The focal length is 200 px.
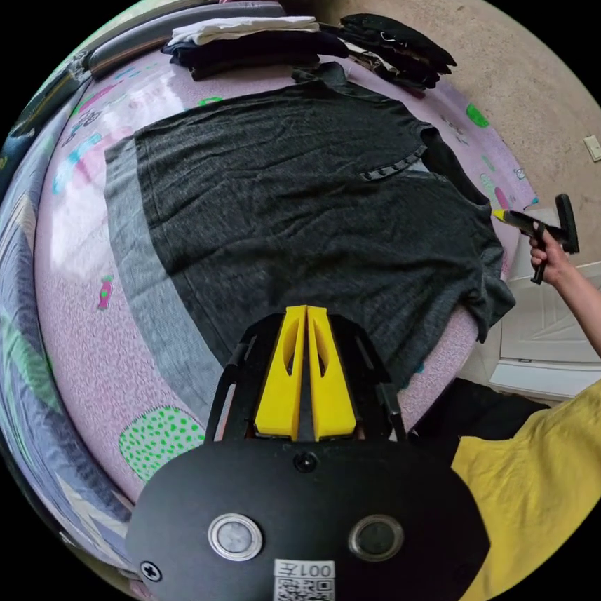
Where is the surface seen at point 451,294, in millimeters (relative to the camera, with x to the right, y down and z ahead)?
(199, -10, 215)

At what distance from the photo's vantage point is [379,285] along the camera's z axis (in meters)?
0.204

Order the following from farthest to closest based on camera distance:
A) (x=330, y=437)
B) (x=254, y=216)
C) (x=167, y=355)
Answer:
(x=254, y=216) → (x=167, y=355) → (x=330, y=437)

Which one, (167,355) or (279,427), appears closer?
(279,427)

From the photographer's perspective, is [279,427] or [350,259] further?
[350,259]

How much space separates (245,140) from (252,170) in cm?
6.1

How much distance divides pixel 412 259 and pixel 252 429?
23.9cm

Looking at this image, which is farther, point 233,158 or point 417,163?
point 417,163

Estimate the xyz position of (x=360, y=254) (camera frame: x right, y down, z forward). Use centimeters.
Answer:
(6.5, -5.0, 20.5)

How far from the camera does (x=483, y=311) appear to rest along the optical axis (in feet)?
0.720

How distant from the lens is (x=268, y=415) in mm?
63

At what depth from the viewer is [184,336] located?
6.34 inches

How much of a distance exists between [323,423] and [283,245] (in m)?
0.165

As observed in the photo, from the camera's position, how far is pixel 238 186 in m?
0.188

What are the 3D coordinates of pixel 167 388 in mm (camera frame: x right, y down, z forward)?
(-132, 83, 156)

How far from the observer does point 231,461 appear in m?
0.043

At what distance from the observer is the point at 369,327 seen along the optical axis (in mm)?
195

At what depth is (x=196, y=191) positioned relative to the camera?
179 millimetres

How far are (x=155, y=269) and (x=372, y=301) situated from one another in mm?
225

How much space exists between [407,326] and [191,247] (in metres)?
0.243

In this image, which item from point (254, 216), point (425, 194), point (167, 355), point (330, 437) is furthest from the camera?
point (425, 194)

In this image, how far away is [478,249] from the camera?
25.3 centimetres
